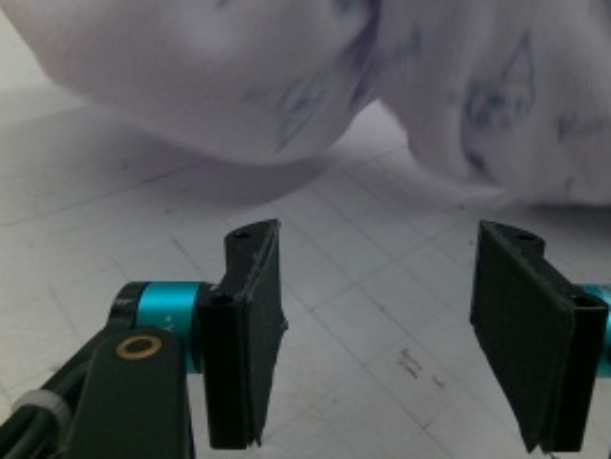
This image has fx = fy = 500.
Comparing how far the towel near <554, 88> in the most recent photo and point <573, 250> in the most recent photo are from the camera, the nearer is the towel near <554, 88> in the most recent photo.
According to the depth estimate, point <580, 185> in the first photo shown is 7.1 inches from the camera.
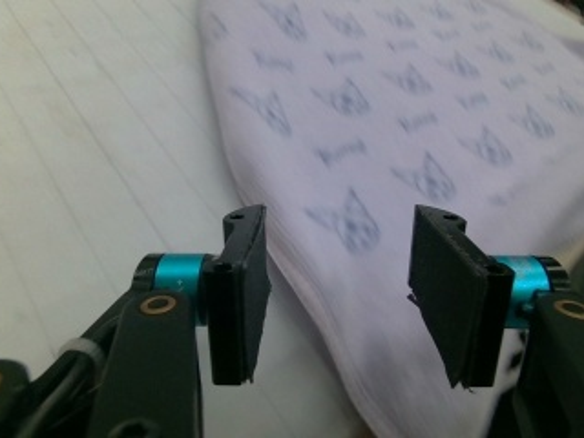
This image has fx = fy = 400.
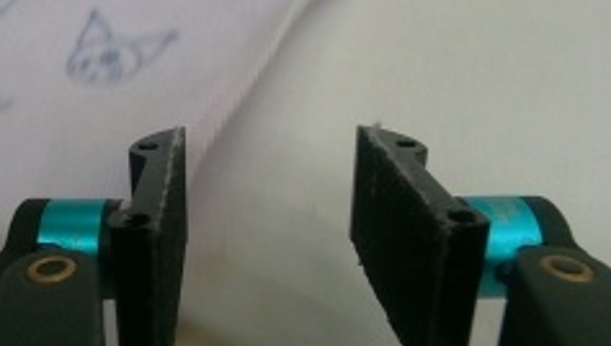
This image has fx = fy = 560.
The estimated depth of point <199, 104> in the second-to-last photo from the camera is 7.1 inches.
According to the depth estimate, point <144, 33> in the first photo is 5.6 inches from the camera.
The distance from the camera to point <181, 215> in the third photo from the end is 7.0 inches.
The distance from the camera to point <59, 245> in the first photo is 6.3 inches.
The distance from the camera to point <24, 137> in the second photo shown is 5.7 inches.
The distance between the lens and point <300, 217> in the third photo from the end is 7.3 inches.
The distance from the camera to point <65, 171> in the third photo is 4.5 inches.
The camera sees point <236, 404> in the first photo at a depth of 2.9 inches.
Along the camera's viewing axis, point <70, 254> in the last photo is 2.6 inches out.
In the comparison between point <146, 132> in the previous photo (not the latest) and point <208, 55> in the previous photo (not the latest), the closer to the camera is point <146, 132> in the previous photo (not the latest).
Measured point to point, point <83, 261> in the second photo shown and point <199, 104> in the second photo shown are 3.5 inches apart.
